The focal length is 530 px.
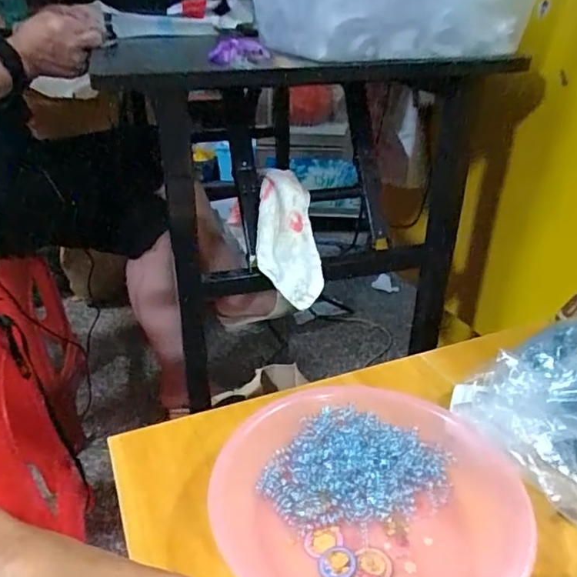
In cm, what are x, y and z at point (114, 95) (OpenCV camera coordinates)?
(-35.4, -39.1, 107.4)

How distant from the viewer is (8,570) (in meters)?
0.20

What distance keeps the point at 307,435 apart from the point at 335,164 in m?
1.86

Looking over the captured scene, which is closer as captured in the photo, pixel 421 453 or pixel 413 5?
pixel 421 453

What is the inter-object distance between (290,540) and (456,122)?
0.67 metres

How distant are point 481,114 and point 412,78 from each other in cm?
13.5

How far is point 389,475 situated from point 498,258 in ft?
2.06

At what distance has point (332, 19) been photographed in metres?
0.56

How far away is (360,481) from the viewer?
361mm

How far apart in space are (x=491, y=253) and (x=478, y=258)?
22 millimetres

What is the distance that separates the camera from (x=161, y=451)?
41.0cm

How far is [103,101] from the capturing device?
3.617 feet

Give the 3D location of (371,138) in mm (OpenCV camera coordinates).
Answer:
(149, -269, 965)

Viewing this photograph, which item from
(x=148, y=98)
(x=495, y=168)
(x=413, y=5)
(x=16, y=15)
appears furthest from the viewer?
(x=16, y=15)

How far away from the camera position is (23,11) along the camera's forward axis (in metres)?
1.32

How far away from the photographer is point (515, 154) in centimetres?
77.0

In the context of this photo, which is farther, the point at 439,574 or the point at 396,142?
the point at 396,142

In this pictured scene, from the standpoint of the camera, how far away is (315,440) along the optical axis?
0.39 meters

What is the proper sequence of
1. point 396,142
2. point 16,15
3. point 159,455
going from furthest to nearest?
point 16,15 → point 396,142 → point 159,455

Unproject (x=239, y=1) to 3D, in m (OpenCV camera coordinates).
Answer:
(-0.193, -1.124, 2.097)

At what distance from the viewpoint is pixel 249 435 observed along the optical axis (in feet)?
1.25

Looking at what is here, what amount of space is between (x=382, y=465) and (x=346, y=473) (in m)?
0.03
